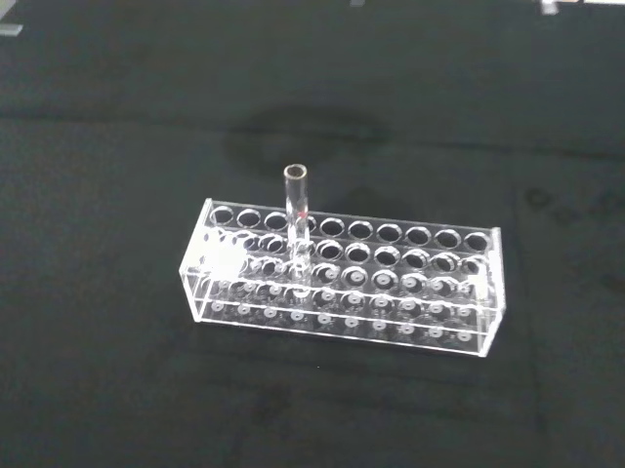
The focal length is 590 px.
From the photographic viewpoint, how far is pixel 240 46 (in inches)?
31.48

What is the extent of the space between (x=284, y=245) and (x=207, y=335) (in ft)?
0.336

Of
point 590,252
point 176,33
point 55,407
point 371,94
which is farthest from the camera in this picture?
point 176,33

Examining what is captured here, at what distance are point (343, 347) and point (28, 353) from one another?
264 millimetres

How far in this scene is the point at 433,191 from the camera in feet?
2.039

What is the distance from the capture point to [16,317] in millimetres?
528

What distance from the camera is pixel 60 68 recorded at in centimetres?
77.1

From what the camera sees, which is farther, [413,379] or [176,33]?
[176,33]

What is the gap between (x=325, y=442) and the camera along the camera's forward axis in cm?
45.2

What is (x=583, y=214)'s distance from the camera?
598 millimetres

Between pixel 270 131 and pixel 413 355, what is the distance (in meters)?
0.320

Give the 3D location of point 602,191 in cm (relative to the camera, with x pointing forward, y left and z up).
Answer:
(61.8, -29.4, 4.5)

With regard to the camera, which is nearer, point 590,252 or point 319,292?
point 319,292

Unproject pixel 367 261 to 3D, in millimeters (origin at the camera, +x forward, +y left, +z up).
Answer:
(474, -42, -21)

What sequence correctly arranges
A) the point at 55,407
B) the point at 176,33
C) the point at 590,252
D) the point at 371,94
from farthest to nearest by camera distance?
1. the point at 176,33
2. the point at 371,94
3. the point at 590,252
4. the point at 55,407

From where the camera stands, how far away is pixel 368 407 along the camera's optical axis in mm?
470

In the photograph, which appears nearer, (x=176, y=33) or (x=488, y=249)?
(x=488, y=249)

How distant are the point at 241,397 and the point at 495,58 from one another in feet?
1.804

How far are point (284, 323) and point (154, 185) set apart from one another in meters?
0.224

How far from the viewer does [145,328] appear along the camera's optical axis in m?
0.519

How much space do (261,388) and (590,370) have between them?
0.875 feet

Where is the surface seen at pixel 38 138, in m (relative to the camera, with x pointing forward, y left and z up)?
(0.682, 0.313, 0.109)

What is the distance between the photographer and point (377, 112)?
2.320ft
